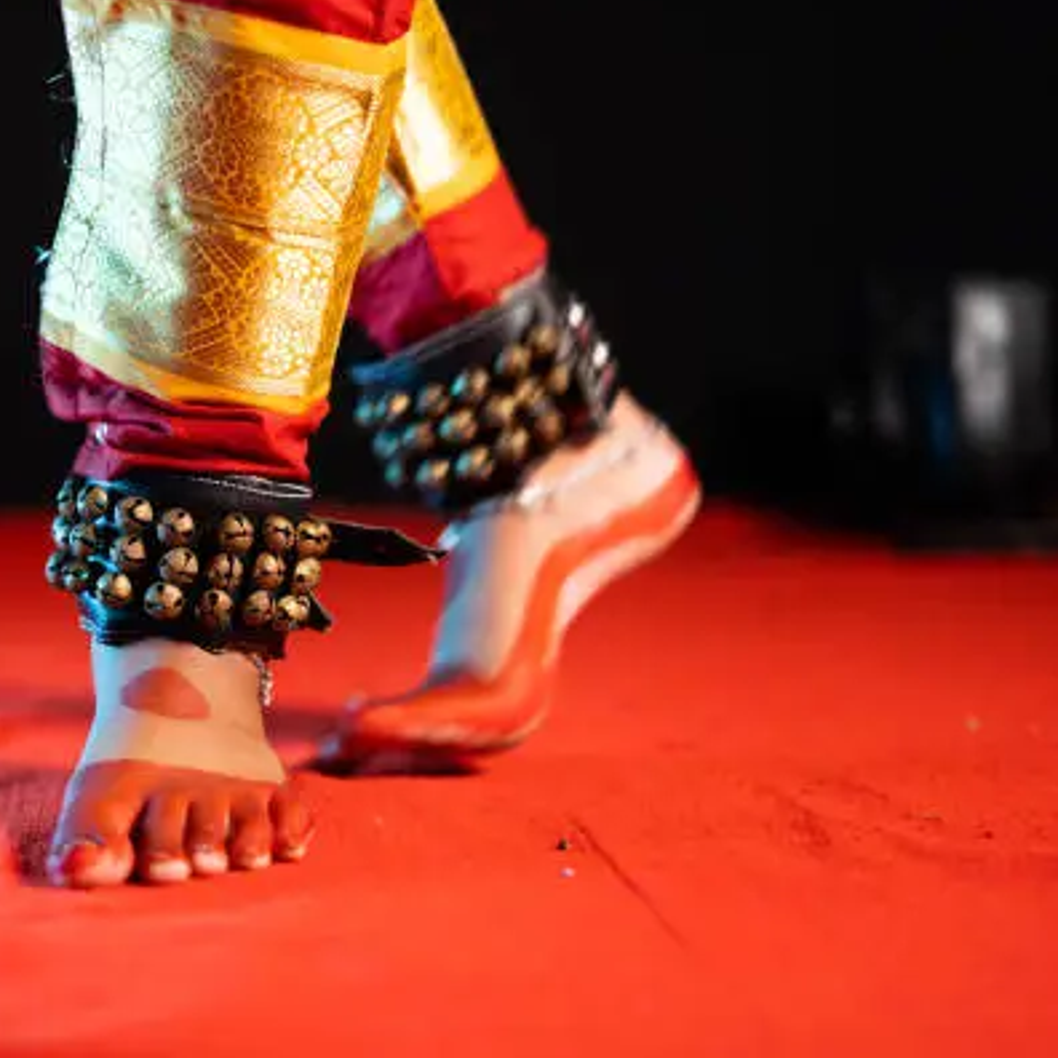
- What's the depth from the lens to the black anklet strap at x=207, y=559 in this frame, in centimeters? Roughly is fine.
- 100 centimeters, roughly.
